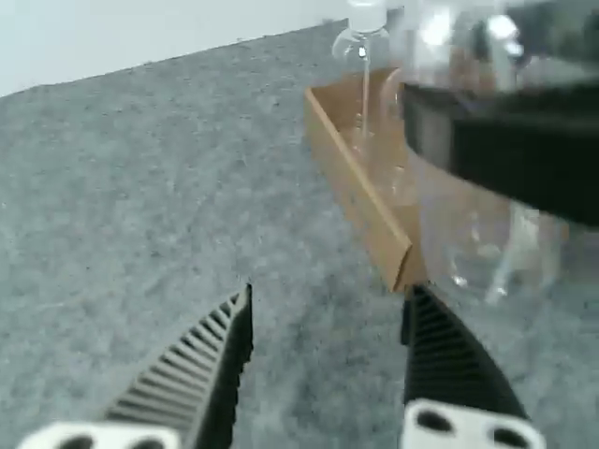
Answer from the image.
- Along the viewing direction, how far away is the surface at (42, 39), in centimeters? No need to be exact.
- Maybe 38 centimeters.
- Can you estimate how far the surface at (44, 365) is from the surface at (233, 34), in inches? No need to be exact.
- About 14 inches apart.
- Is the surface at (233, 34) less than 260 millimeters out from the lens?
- No.
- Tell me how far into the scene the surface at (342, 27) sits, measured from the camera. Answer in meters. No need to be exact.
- The depth is 0.45 meters.
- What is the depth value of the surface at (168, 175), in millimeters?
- Approximately 328 millimeters.
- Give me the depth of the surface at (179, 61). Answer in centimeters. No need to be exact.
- Its depth is about 42 centimeters.
